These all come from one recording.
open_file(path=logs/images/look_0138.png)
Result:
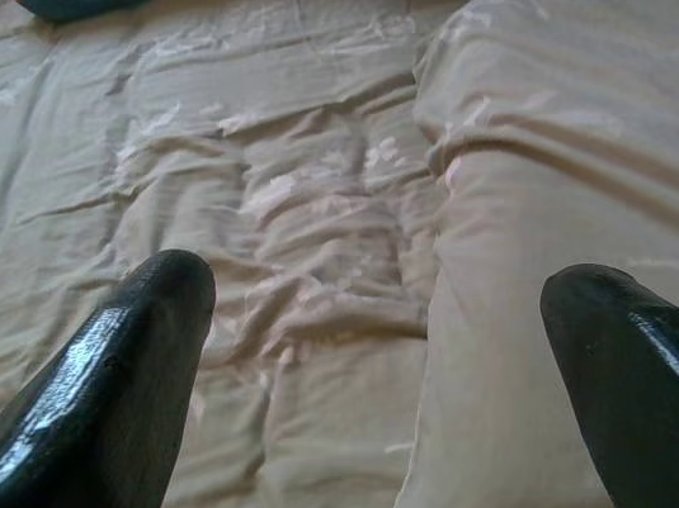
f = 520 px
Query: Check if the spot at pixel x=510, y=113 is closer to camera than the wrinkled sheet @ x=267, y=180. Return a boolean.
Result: True
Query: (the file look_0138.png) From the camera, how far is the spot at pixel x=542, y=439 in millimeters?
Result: 245
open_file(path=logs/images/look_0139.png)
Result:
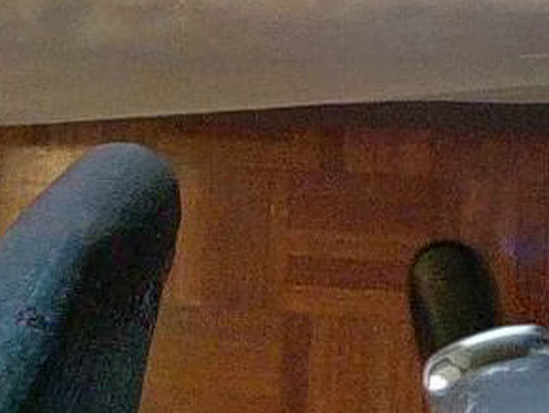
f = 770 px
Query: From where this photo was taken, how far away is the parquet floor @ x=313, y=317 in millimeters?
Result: 693
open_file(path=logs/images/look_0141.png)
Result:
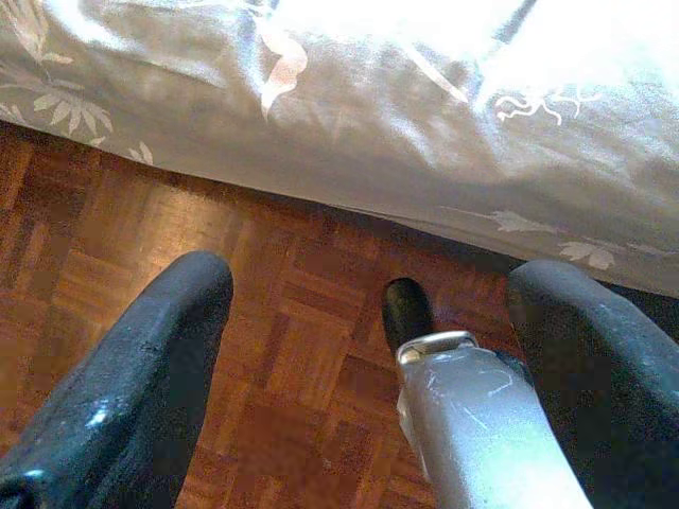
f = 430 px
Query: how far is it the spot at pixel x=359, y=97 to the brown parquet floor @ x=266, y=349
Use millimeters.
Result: 524
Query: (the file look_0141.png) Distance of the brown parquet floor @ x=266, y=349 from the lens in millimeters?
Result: 702
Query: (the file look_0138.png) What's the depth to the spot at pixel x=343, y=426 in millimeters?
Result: 380
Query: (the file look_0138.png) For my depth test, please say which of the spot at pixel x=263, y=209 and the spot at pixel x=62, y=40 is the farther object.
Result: spot at pixel x=62, y=40
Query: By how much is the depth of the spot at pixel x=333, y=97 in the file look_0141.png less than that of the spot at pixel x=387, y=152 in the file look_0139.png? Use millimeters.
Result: 401
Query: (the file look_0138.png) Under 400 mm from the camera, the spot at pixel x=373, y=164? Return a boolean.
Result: False
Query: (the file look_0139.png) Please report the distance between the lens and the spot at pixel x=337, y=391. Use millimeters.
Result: 691
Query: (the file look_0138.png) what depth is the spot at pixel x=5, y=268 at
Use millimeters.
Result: 546
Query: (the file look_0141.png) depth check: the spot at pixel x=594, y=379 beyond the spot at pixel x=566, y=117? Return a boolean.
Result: False
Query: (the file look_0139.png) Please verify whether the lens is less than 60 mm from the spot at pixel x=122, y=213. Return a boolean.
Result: False
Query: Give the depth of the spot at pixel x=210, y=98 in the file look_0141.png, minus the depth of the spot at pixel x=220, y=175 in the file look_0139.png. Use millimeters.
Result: -407
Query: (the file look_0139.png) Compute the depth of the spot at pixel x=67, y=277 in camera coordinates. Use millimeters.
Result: 73
